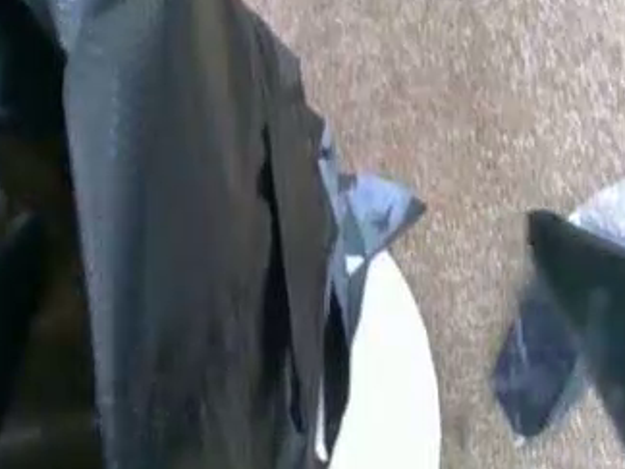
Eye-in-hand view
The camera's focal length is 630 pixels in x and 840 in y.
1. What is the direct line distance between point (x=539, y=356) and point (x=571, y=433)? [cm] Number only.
2.9
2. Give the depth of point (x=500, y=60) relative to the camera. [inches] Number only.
13.9
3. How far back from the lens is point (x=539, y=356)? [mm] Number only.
322
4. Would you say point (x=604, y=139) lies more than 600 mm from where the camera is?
No
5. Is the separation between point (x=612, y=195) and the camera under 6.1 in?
No
